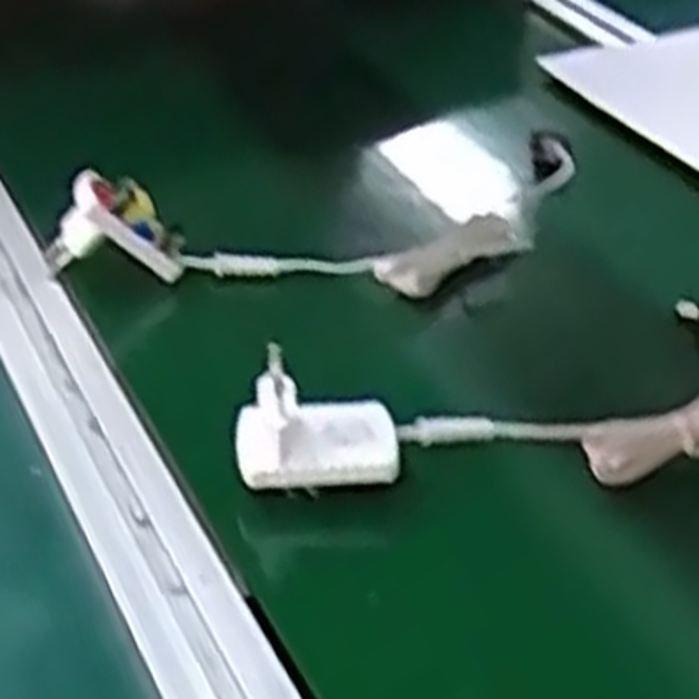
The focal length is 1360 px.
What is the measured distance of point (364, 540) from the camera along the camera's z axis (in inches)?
21.54

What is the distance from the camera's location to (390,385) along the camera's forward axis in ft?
2.191

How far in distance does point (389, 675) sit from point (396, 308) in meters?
0.181

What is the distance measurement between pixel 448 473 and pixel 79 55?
492 millimetres

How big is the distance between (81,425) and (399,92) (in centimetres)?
49.2

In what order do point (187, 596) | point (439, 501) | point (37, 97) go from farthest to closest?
1. point (37, 97)
2. point (439, 501)
3. point (187, 596)

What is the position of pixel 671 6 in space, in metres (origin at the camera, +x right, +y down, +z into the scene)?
(0.246, -0.261, 1.023)

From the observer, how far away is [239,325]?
2.176 ft

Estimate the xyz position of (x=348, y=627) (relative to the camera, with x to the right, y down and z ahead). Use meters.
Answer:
(0.000, 0.110, 0.552)

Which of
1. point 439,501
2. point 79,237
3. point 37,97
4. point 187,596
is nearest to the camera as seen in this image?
point 187,596

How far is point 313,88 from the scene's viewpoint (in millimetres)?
974

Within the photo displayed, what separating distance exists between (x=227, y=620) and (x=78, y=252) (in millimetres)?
230

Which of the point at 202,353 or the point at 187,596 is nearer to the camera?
the point at 187,596

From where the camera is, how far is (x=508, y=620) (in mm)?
566

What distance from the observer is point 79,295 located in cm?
65.5

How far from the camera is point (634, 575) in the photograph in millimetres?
576

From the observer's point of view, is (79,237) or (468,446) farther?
(79,237)

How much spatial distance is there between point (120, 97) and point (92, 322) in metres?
0.286

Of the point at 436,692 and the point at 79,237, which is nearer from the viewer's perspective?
the point at 436,692

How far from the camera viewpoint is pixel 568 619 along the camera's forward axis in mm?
572

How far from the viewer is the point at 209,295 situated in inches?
25.96

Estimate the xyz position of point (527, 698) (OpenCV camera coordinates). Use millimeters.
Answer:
(74, 144, 579)

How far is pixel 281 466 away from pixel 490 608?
110 mm
